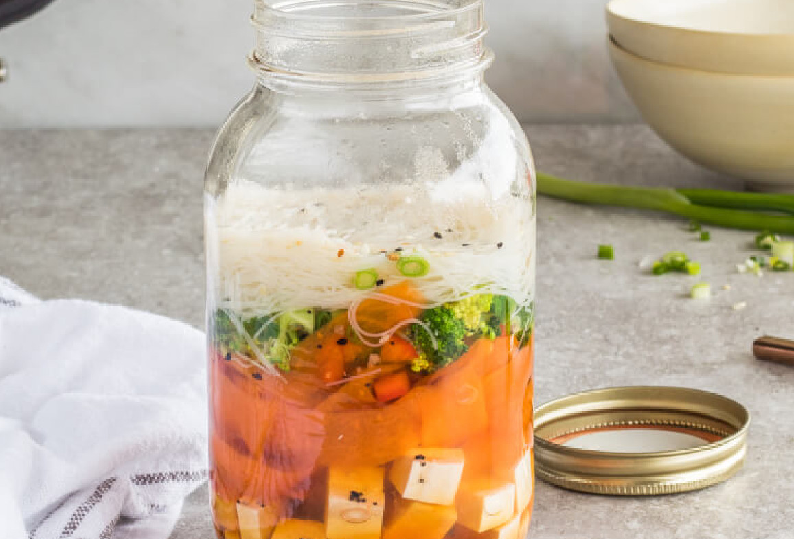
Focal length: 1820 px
1. The gold metal jar lid is how far from the camera?
About 65.1 cm
2. So how far away from us is the broccoli floret at 268,334 in this picture?
About 52.7 cm
3. How much distance separates the camera from the green broccoli piece at 443,336?
About 52.3 cm
4. Camera-wise, pixel 482,166 or pixel 123,367, which is closer?
Pixel 482,166
